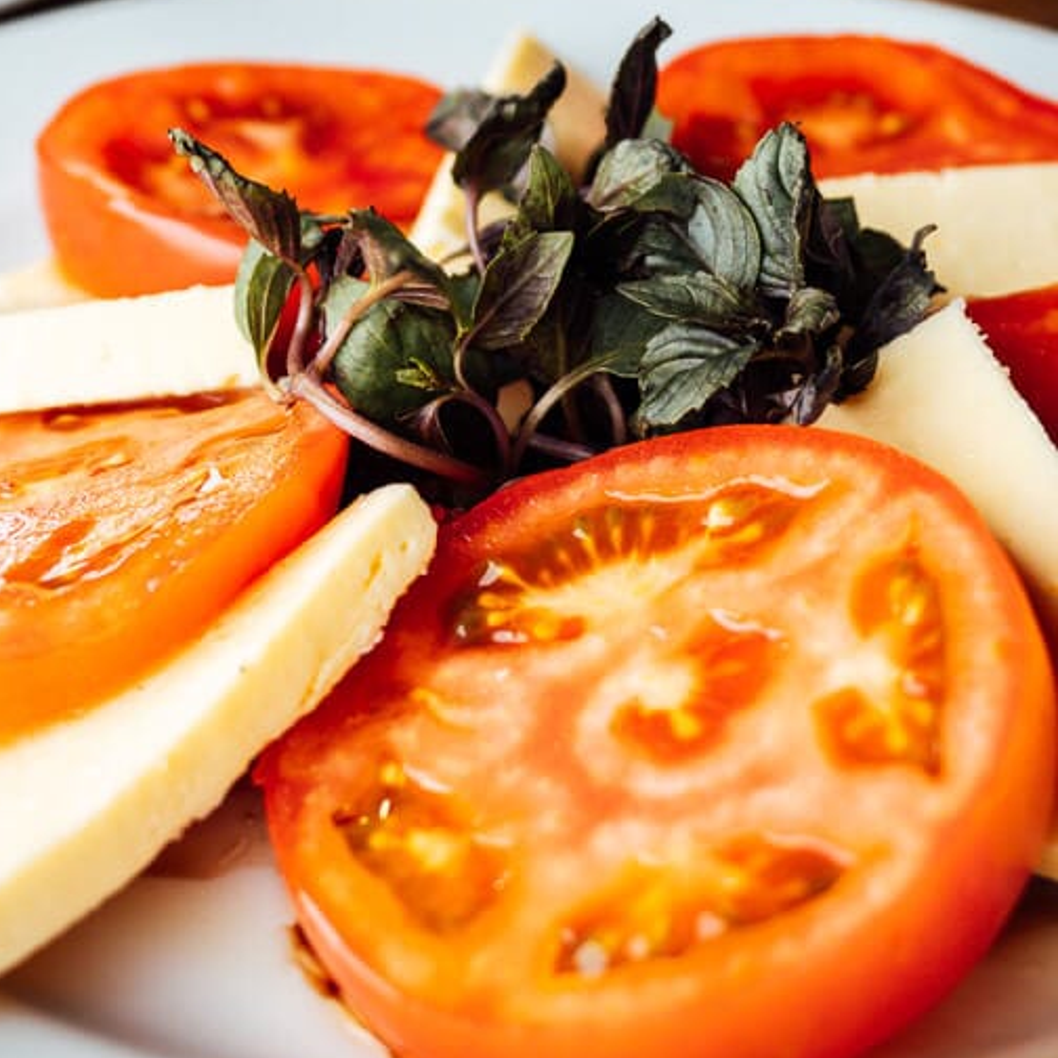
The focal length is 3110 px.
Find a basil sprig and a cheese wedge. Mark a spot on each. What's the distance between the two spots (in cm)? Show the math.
Basil sprig: at (569, 290), depth ≈ 34.7 cm
Cheese wedge: at (561, 122), depth ≈ 38.7 cm
Gap across the image ≈ 2.2 cm
Depth gap = 38.7 - 34.7 = 4.0 cm
Straight-line distance = sqrt(gap across the image^2 + depth gap^2) = sqrt(2.2^2 + 4.0^2) = 4.6 cm
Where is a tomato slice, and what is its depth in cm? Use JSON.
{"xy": [257, 131], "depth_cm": 41.3}
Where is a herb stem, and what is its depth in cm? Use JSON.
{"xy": [381, 433], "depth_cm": 33.4}
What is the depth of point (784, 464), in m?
0.32
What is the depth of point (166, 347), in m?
0.35
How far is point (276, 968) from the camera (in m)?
0.32
